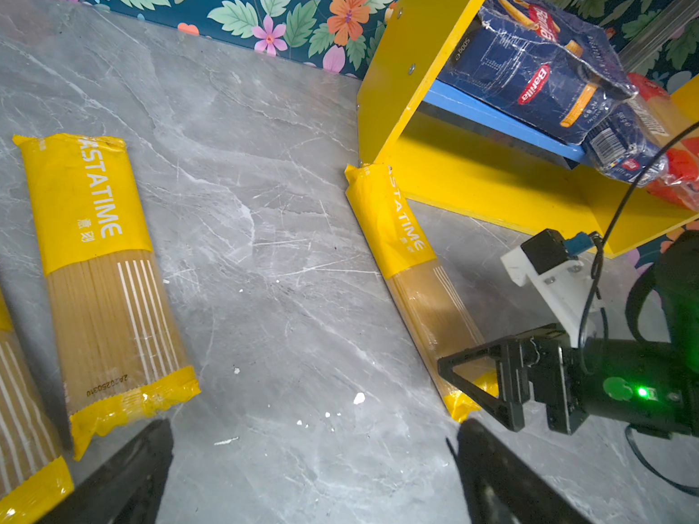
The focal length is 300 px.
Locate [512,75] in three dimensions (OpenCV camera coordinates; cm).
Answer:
(16.2, -17.6, 32.7)

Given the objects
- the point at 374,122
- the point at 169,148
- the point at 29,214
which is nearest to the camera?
the point at 29,214

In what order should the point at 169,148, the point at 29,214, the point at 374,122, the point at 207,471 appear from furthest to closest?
1. the point at 374,122
2. the point at 169,148
3. the point at 29,214
4. the point at 207,471

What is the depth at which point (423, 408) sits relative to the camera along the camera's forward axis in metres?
0.318

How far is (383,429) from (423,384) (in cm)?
6.7

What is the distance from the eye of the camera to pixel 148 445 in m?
0.073

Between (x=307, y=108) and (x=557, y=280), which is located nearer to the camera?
(x=557, y=280)

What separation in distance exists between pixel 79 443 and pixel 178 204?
0.701ft

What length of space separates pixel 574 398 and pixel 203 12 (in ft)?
2.144

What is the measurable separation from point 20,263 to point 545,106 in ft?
1.725

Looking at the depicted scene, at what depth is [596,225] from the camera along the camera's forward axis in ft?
2.061

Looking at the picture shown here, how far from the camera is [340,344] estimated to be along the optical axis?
31.3 cm

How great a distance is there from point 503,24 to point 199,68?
0.384m

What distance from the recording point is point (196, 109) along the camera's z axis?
1.253 feet

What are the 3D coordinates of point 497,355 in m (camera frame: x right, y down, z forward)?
(0.115, 0.070, 0.254)

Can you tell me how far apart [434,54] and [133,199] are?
32.0 centimetres

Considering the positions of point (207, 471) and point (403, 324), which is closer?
point (207, 471)

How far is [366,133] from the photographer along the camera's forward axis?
45.6 centimetres

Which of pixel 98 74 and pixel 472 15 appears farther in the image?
pixel 98 74

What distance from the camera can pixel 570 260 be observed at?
26.6cm

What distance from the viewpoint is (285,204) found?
368 millimetres

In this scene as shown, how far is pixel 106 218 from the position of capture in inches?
9.58

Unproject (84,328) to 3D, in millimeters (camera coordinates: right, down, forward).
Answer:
(-197, 47, 204)
